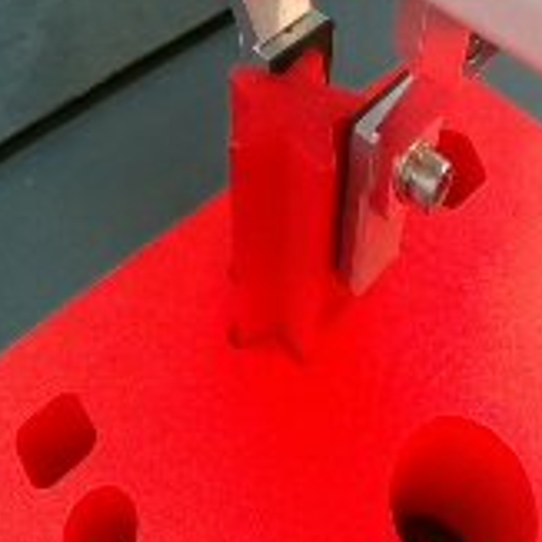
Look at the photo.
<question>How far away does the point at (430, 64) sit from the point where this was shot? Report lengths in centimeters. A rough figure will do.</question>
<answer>11</answer>
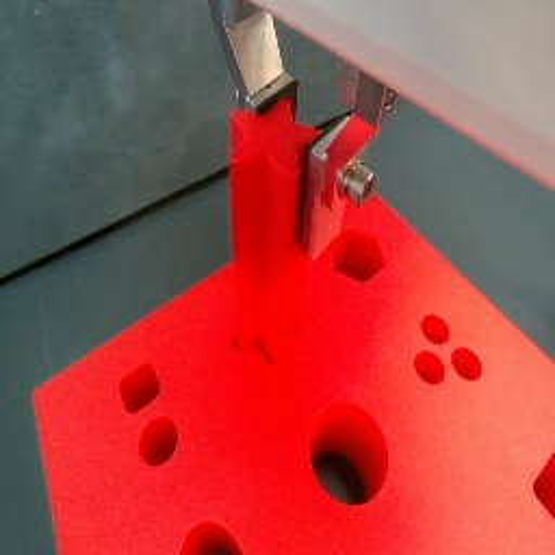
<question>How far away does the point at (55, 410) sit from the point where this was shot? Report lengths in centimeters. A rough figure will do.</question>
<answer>17</answer>
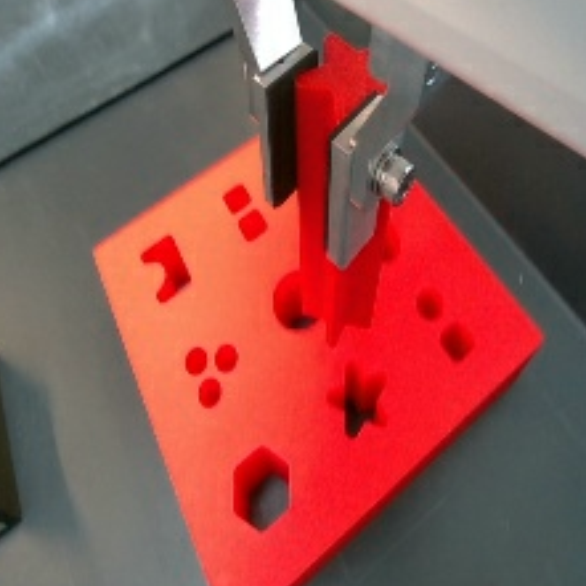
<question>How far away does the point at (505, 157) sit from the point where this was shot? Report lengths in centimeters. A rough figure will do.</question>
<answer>32</answer>
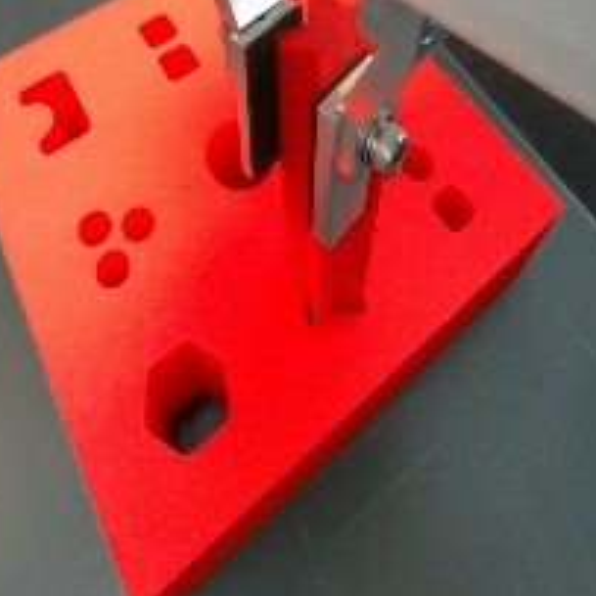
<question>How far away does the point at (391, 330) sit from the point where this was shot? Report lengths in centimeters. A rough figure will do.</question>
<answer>20</answer>
